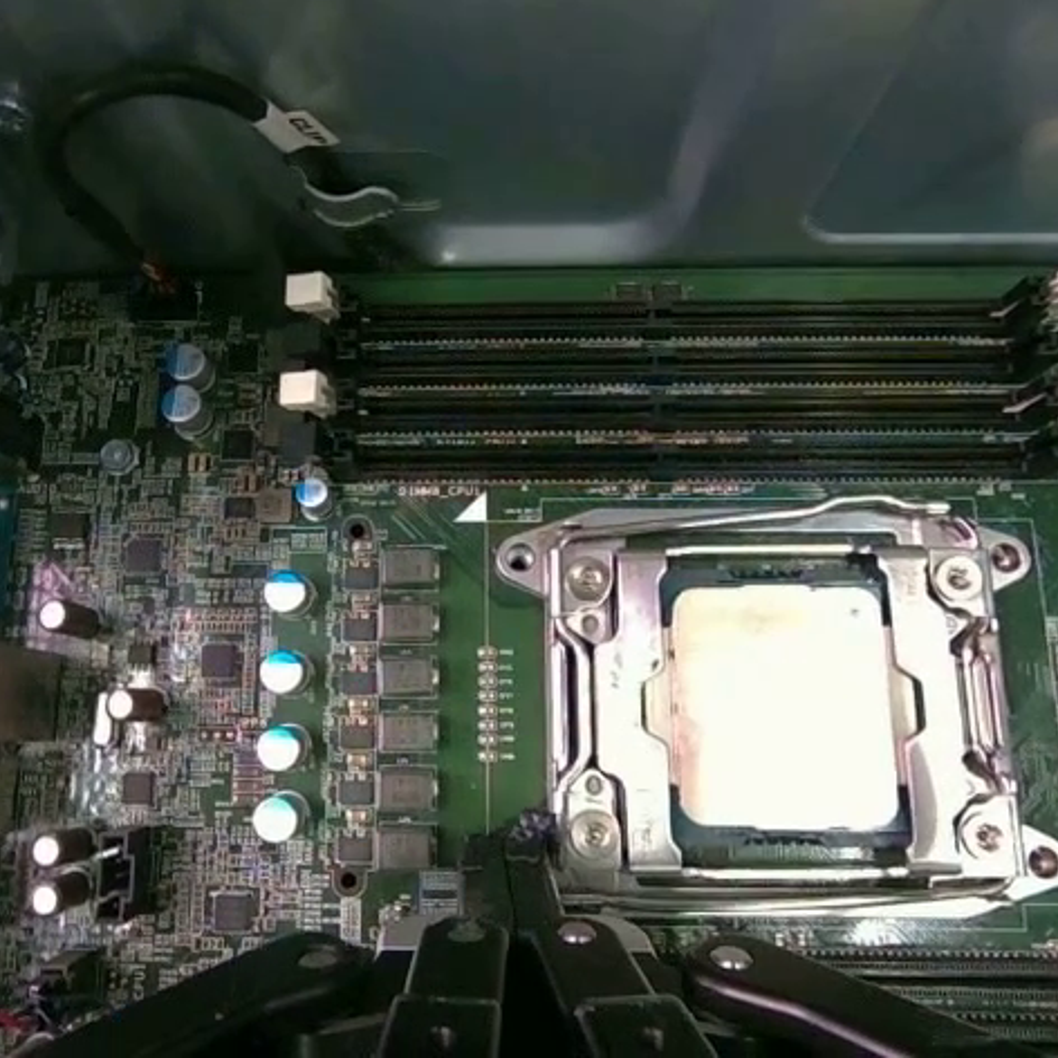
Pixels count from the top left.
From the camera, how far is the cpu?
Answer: Maybe 16.1 centimetres.
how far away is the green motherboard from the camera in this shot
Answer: Somewhere near 17.5 centimetres.
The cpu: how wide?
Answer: About 4.0 centimetres across.
